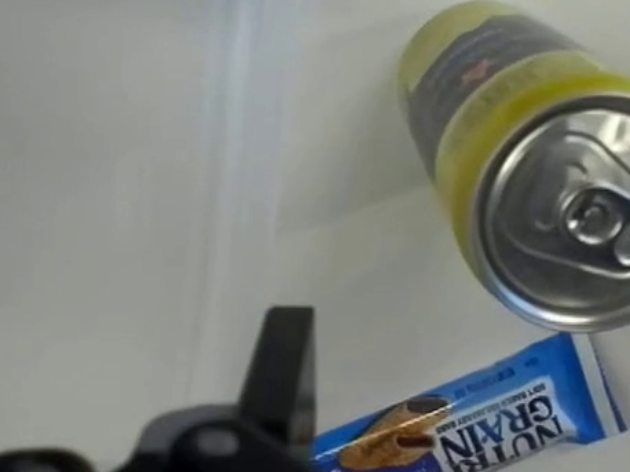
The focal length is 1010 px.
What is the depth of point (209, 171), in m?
0.350
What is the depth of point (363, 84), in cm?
34.5
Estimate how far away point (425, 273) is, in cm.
37.1
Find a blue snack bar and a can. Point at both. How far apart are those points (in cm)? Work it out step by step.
Blue snack bar: pixel (528, 405), depth: about 37.9 cm
Can: pixel (566, 160), depth: about 21.1 cm
Offset across the image: about 8.0 cm
Depth offset = 37.9 - 21.1 = 16.8 cm
Total distance = sqrt(offset across the image^2 + depth offset^2) = sqrt(8.0^2 + 16.8^2) = 18.6 cm
